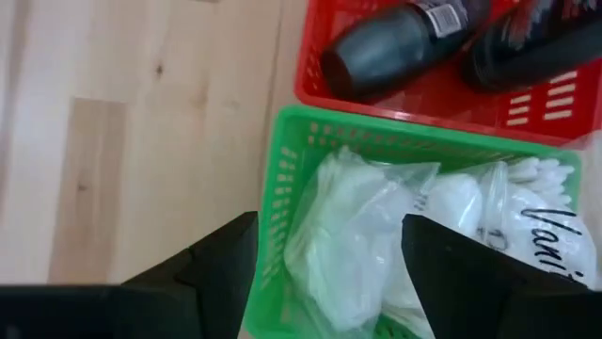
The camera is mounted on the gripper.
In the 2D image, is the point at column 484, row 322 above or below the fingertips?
In the 2D image, the point at column 484, row 322 is below the fingertips.
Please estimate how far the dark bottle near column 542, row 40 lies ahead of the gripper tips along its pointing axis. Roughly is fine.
5 centimetres or so.
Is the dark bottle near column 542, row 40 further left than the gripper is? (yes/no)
no
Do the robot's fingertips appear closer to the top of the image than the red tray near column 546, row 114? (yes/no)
No.
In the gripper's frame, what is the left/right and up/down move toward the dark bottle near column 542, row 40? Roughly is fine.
Move the gripper 10 centimetres to the right and 6 centimetres up.
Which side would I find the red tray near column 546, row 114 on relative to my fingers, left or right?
Looks like right.
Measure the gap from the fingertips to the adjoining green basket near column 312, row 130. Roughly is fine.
Something like 7 centimetres.
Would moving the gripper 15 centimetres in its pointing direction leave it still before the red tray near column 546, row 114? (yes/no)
no
